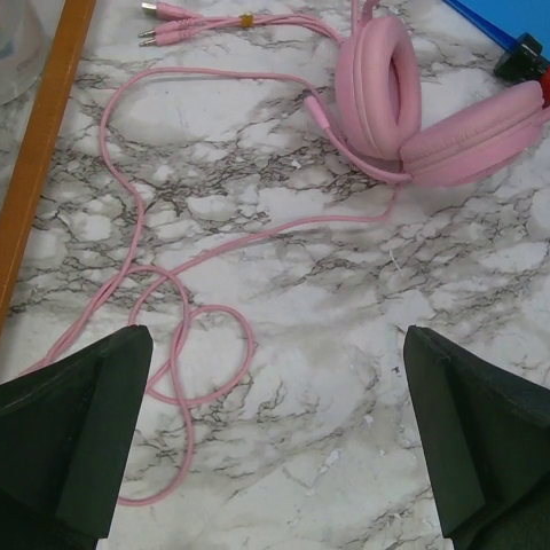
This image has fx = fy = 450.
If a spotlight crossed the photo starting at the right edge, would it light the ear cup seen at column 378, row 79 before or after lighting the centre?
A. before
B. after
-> A. before
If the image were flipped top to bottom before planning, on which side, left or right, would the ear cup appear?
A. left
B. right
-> B. right
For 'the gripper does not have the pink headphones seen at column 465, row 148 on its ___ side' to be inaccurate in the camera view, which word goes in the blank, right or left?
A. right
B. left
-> A. right
